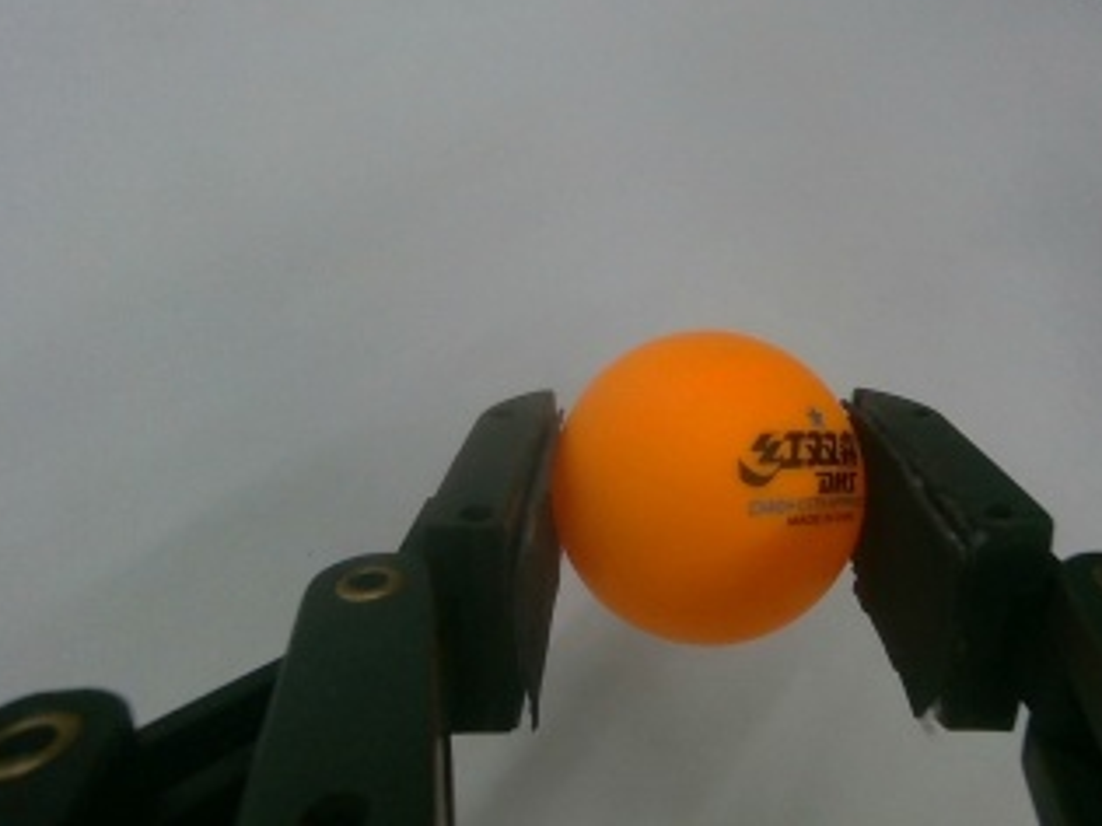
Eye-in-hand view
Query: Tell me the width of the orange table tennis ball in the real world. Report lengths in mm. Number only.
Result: 32
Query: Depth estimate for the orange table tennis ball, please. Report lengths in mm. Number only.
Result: 70
